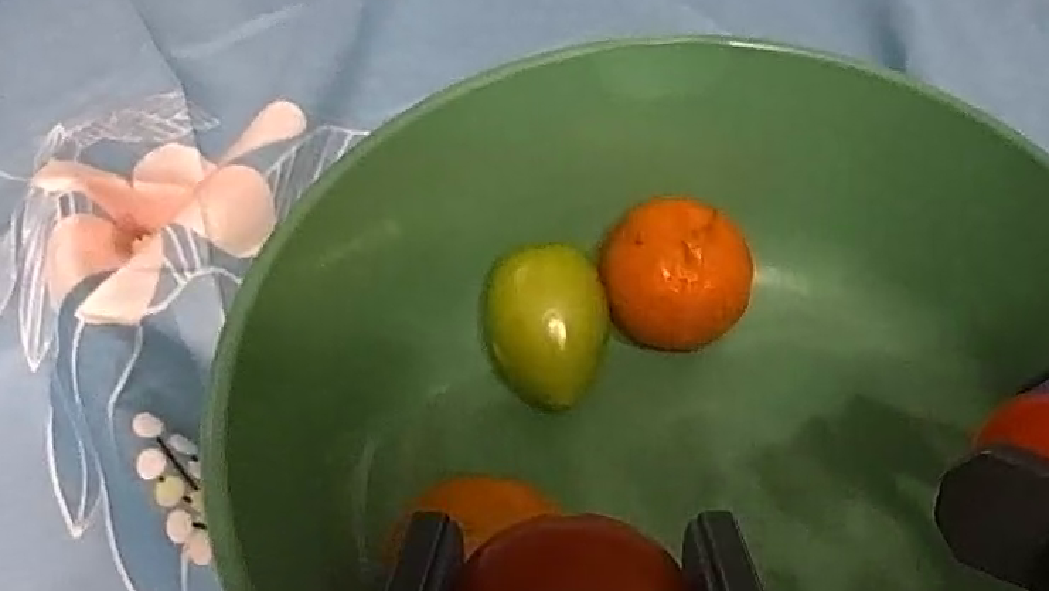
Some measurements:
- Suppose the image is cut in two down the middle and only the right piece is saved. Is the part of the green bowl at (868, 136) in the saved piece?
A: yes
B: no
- A: yes
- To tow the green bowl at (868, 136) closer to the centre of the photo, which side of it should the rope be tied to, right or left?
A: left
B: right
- A: left
